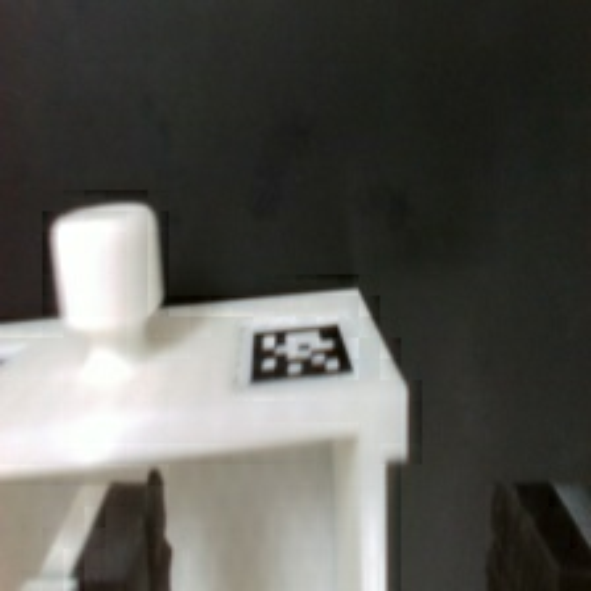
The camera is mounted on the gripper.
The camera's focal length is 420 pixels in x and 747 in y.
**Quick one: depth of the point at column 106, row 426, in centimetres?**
The depth is 7.1 centimetres.

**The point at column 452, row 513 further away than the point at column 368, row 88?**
yes

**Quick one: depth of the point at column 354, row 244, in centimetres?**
Looks like 11.0 centimetres.

